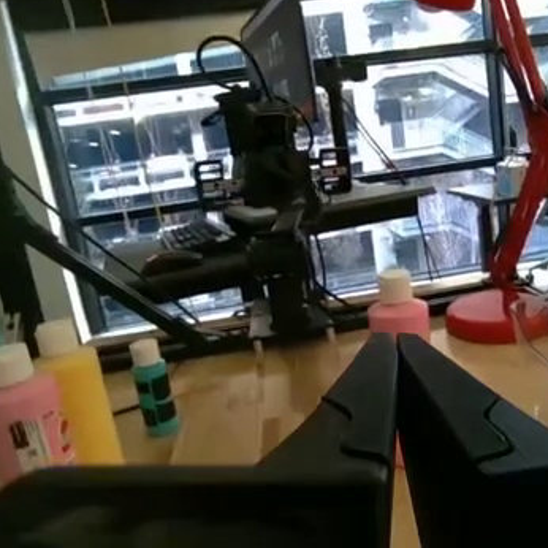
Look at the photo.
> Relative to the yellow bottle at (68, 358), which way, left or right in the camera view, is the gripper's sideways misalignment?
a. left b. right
b
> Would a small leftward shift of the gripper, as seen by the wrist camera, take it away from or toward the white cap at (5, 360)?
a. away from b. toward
b
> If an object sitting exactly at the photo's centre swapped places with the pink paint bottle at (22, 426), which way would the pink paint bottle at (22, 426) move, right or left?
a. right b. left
a
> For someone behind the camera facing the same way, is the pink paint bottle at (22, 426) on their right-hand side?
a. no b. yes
a
